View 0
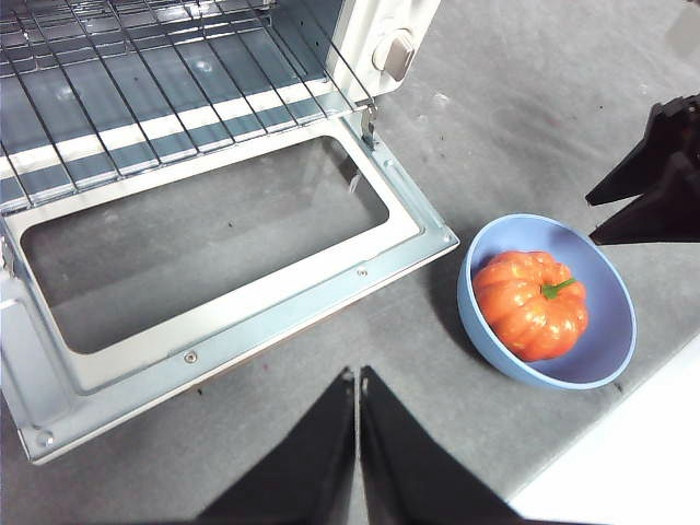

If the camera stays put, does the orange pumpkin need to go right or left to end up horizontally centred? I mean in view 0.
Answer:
left
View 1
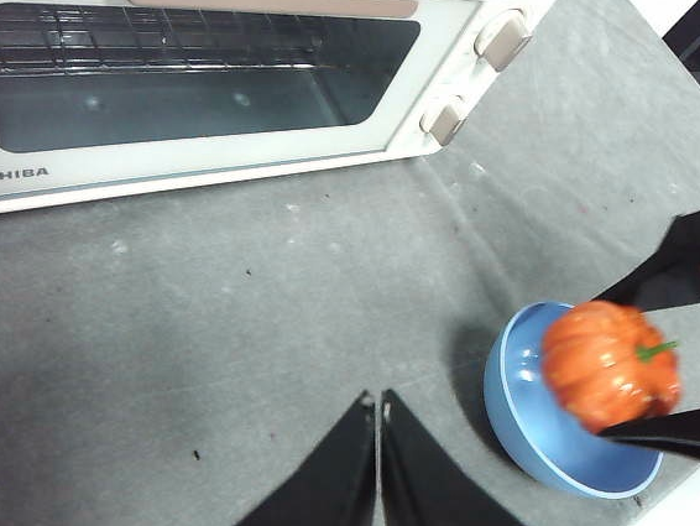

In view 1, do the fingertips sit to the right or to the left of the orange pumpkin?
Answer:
left
